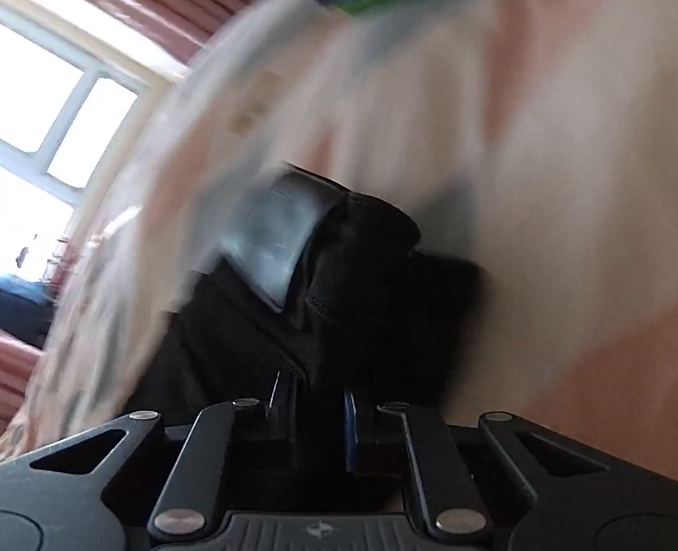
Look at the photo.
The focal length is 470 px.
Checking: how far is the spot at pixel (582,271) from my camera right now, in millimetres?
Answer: approximately 119 mm
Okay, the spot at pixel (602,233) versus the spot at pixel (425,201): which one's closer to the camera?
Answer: the spot at pixel (602,233)
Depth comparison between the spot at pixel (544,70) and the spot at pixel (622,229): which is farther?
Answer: the spot at pixel (544,70)
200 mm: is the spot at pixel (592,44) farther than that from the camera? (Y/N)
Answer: N
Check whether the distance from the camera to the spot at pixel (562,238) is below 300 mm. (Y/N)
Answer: Y
